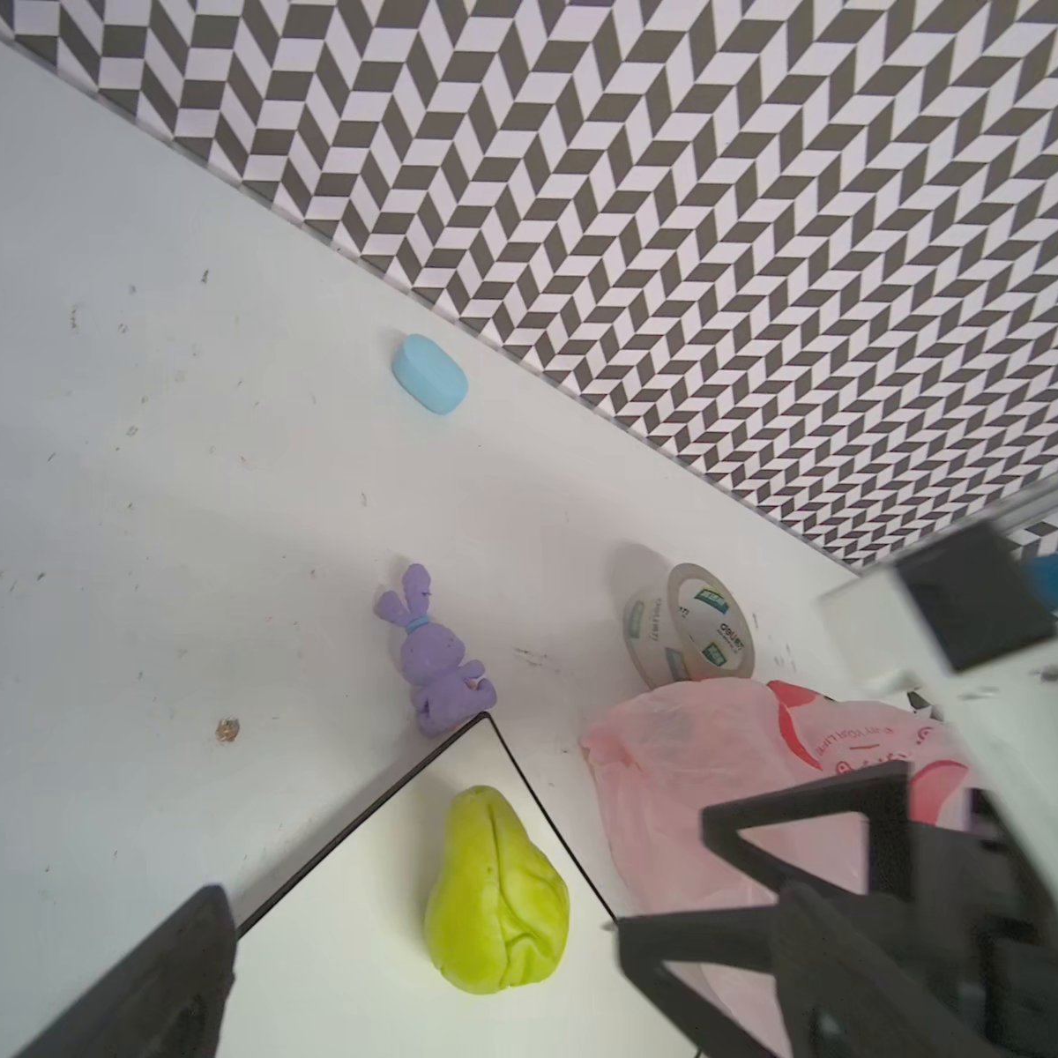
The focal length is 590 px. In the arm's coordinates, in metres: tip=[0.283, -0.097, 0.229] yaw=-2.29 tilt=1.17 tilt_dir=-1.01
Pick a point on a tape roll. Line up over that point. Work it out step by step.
Tape roll: pixel (683, 651)
Going straight down, the gripper lands at: (193, 980)
Gap right in the image ~ 0.286 m
Gap up in the image ~ 0.200 m
Image right, in the arm's axes = (cos(yaw), sin(yaw)) = (cos(-2.29), sin(-2.29)) = (-0.659, -0.752)
Image up, in the arm's axes = (-sin(yaw), cos(yaw)) = (0.752, -0.659)
Move = gap right * image right + gap up * image up = 0.286 * (-0.659, -0.752) + 0.200 * (0.752, -0.659) = (-0.038, -0.347) m
New position = tip + move = (0.283, -0.097) + (-0.038, -0.347) = (0.245, -0.444) m
Length of the move = sqrt((-0.038)**2 + (-0.347)**2) = 0.349 m
Lined up to begin with (within 0.02 m)? 0.349 >= 0.02, so no
